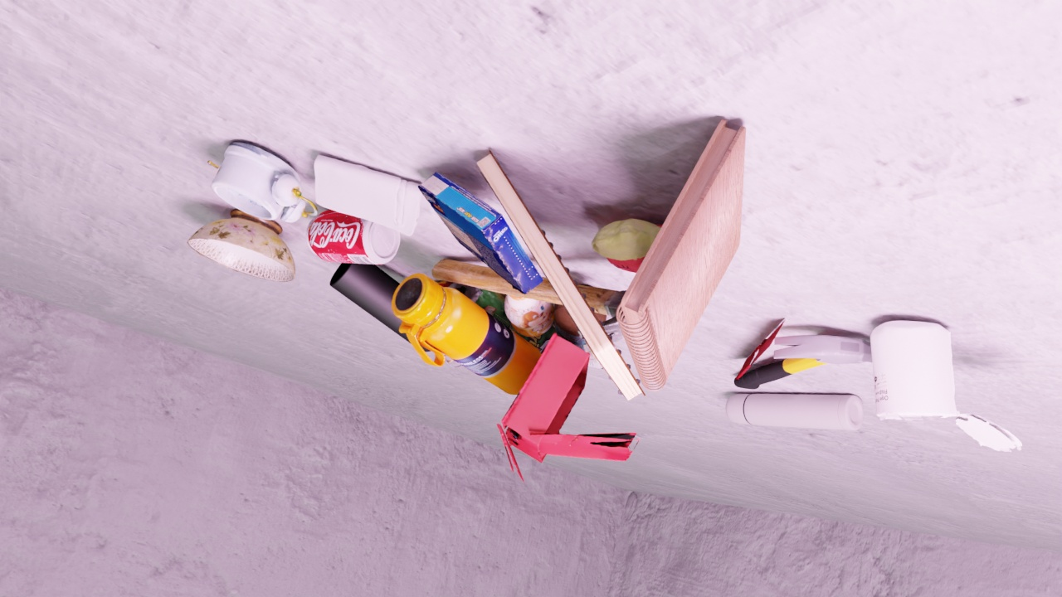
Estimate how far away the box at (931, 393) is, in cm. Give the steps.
Edge pixels: (875, 403), (1022, 443)
Real size across the view ≈ 16.0 cm
Size in pixels = √((1022 − 875)² + (443 − 403)²) = 152 px
Focal length ≈ 760 px
Depth = focal length × real size ÷ size in pixels = 760 × 16.0 ÷ 152 = 80.0 cm
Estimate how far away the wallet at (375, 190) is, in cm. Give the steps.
Edge pixels: (314, 176), (419, 212)
Real size across the view ≈ 12.0 cm
Size in pixels = √((419 − 314)² + (212 − 176)²) = 111 px
Depth = focal length × real size ÷ size in pixels = 760 × 12.0 ÷ 111 = 82.2 cm
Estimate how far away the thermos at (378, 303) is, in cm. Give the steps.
Edge pixels: (335, 271), (444, 356)
Real size across the view ≈ 20.1 cm
Size in pixels = √((444 − 335)² + (356 − 271)²) = 138 px
Depth = focal length × real size ÷ size in pixels = 760 × 20.1 ÷ 138 = 110.7 cm
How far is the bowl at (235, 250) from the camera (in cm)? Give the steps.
Edge pixels: (188, 239), (295, 276)
Real size across the view ≈ 15.4 cm
Size in pixels = √((295 − 188)² + (276 − 239)²) = 113 px
Depth = focal length × real size ÷ size in pixels = 760 × 15.4 ÷ 113 = 103.6 cm
